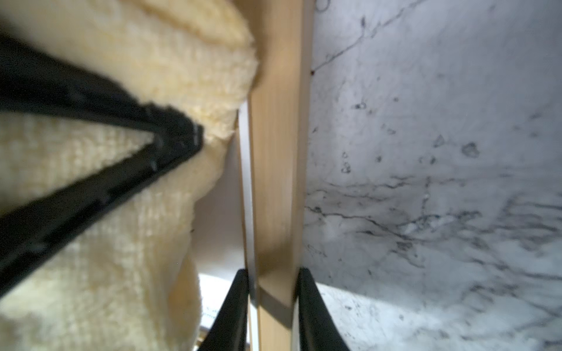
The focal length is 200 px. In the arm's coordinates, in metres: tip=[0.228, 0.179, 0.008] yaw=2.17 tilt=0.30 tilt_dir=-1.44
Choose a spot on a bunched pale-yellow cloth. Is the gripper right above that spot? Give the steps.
Bunched pale-yellow cloth: pixel (121, 242)
Where the gripper would land: (275, 283)
Offset right in the picture ≈ -0.034 m
Offset up in the picture ≈ 0.043 m
Picture right, in the arm's axes = (cos(yaw), sin(yaw)) = (cos(2.17), sin(2.17)) = (-0.564, 0.826)
Picture up, in the arm's axes = (-sin(yaw), cos(yaw)) = (-0.826, -0.564)
Move = offset right · picture right + offset up · picture up = -0.034 · (-0.564, 0.826) + 0.043 · (-0.826, -0.564) = (-0.016, -0.052) m
Goal = tip + move = (0.228, 0.179) + (-0.016, -0.052) = (0.212, 0.127) m
Length of the move = √((-0.016)² + (-0.052)²) = 0.054 m
Lined up (within 0.02 m)? 0.054 ≥ 0.02, so no
